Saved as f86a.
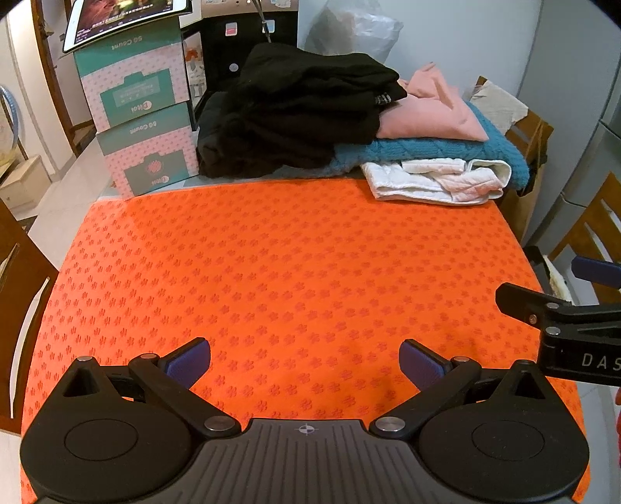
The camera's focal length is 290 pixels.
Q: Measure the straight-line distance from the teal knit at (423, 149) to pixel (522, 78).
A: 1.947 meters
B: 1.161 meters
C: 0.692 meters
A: B
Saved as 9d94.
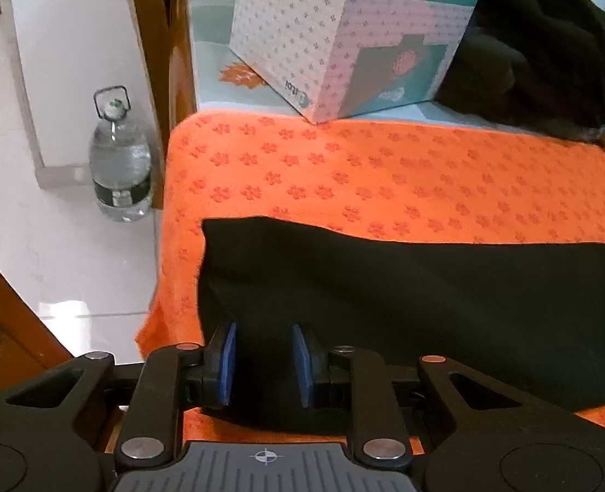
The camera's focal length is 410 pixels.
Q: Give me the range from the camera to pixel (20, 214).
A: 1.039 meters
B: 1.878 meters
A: A
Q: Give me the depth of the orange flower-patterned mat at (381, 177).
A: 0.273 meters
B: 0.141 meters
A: A
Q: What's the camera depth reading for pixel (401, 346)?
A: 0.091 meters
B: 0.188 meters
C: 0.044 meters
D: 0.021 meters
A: B
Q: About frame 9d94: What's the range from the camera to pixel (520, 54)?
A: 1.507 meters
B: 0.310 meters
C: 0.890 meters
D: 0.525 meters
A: B
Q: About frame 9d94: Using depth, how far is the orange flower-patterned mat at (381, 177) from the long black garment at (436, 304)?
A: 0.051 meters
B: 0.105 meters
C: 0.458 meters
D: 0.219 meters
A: B
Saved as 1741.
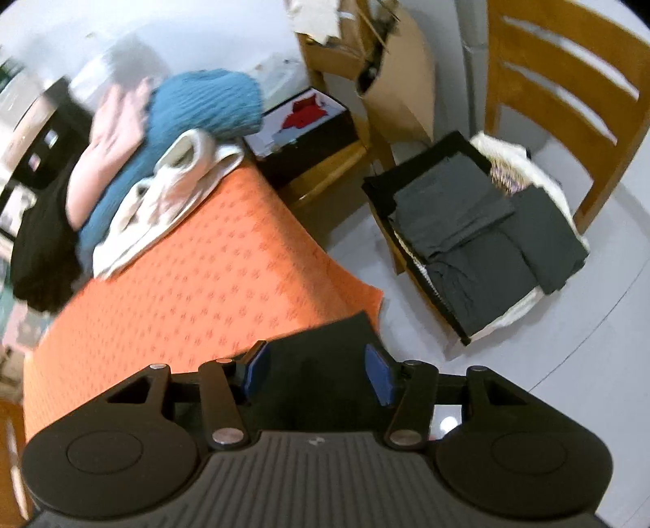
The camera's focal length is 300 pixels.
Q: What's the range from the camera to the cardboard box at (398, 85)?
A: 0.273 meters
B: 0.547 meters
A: B
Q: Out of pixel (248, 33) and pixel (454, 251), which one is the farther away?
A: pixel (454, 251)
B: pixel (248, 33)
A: B
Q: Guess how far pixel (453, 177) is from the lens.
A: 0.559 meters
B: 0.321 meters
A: A
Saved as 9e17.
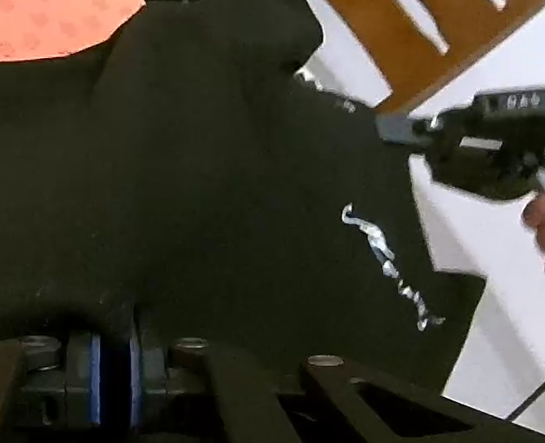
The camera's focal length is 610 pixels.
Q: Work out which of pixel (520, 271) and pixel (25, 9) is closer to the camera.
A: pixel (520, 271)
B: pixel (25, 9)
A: B
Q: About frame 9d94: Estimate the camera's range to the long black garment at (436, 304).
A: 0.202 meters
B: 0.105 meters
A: A
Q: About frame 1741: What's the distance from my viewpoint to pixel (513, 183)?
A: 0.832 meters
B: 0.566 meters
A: B
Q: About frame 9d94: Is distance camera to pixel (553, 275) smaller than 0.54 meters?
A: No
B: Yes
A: B
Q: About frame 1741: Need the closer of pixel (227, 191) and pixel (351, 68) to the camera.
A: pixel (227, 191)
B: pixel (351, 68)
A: A
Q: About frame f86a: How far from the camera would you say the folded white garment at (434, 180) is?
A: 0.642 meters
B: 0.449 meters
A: B
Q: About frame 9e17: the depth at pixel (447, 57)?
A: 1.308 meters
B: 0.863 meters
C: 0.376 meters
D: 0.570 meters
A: B
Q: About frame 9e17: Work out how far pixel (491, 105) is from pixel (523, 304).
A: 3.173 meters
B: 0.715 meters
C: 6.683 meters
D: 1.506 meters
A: D
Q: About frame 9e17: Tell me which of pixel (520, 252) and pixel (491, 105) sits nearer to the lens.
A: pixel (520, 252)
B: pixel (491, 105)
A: B
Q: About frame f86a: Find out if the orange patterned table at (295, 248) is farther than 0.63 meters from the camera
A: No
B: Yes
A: A
